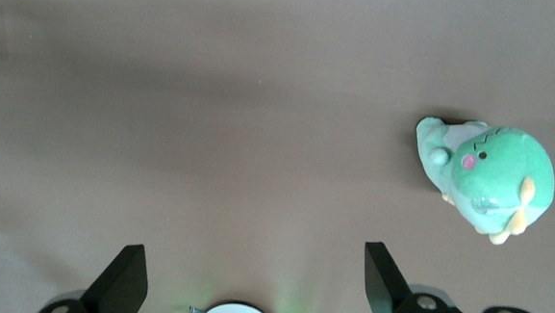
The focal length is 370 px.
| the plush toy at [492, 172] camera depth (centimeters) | 39 |
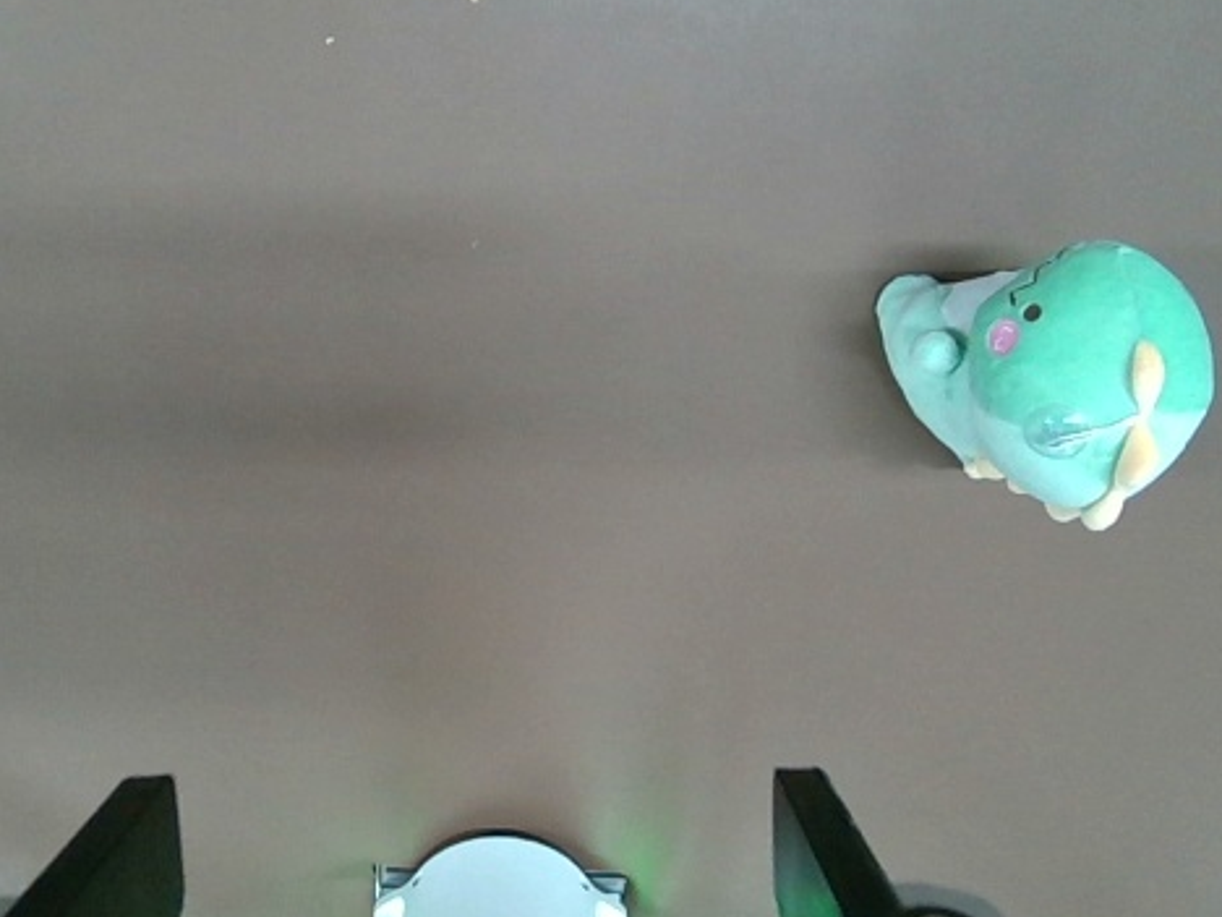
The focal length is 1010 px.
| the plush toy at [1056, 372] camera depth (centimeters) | 44 |
